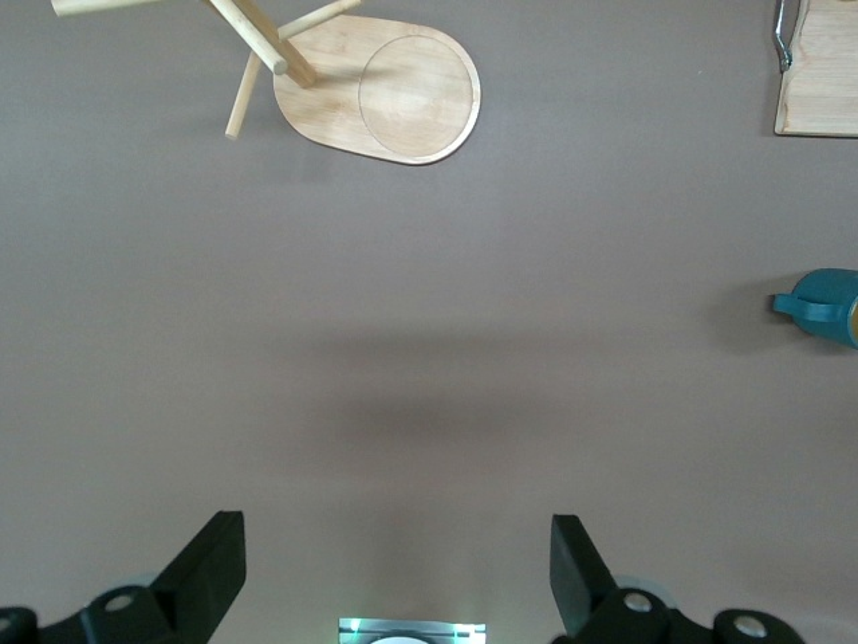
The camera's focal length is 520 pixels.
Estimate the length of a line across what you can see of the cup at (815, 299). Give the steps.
Real span ≈ 7.0 cm
Edge pixels: (815, 271), (815, 334)
Span in the image = 334 − 271 = 63 px
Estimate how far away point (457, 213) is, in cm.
57.3
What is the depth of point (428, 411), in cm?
62.1
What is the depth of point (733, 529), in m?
0.642
